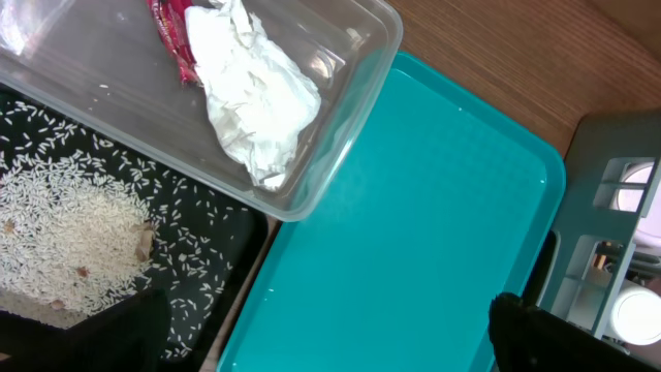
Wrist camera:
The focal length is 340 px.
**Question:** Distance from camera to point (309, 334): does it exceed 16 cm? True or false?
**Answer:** true

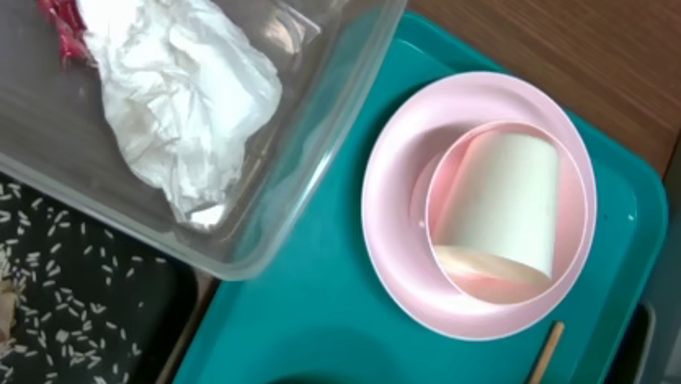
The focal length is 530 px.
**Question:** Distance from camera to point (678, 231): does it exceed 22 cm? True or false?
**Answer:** true

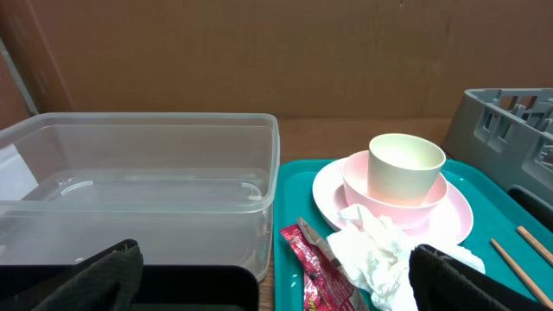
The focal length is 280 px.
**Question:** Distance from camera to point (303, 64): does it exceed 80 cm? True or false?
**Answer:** false

